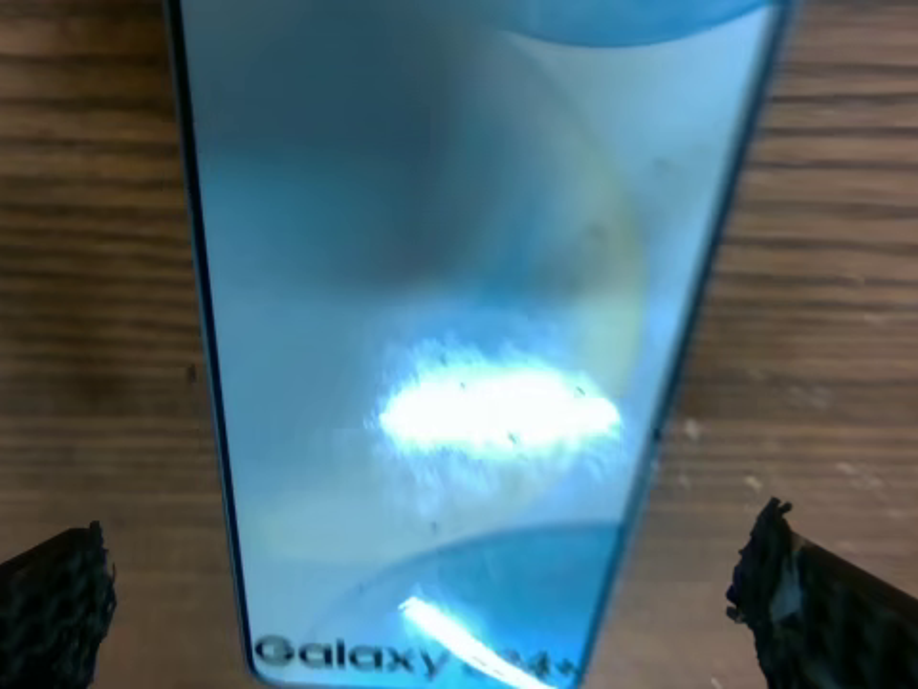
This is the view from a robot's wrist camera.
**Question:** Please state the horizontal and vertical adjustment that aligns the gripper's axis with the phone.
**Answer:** Correction is 0.9cm to the right and 5.7cm up.

